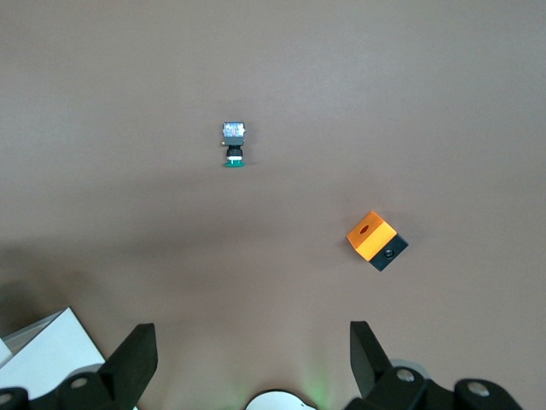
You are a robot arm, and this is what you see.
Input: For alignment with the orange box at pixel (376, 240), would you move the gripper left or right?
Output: right
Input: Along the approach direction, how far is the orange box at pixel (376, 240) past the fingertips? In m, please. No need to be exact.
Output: roughly 0.40 m
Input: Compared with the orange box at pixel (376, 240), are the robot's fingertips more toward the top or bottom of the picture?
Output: bottom
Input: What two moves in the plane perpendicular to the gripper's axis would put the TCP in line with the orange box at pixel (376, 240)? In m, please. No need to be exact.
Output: right: 0.19 m, down: 0.05 m
